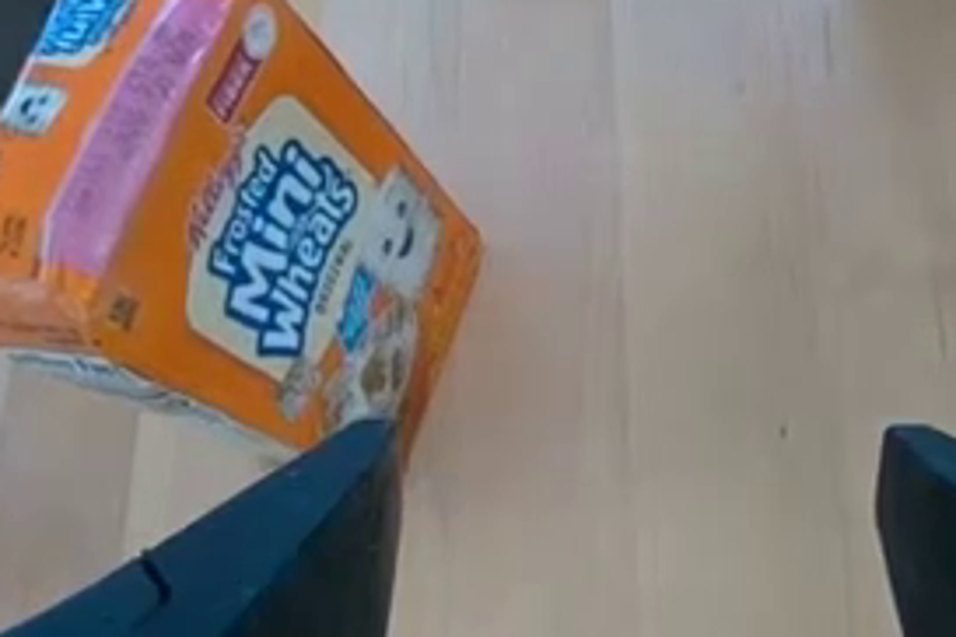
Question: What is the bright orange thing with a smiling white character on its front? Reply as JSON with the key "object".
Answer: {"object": "cereal box"}

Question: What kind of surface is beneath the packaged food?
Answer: A pale wooden surface

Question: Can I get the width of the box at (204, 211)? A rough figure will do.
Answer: 8 centimeters

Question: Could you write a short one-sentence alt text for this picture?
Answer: A robot gripper's dark jaws reach over a pale wooden surface where a box of Frosted Mini Wheats sits.

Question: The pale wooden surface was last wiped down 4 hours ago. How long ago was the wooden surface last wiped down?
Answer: 4 hours ago

